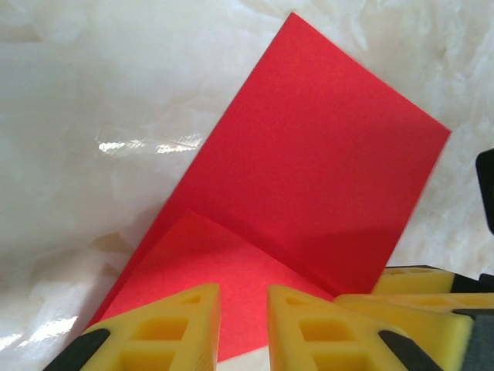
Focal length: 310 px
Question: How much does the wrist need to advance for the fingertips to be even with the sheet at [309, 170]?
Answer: 72 millimeters.

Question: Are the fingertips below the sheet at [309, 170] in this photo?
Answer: Yes.

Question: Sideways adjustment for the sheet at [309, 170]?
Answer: Right by 33 millimeters.

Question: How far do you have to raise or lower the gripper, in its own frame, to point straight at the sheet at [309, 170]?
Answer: Up by 13 millimeters.

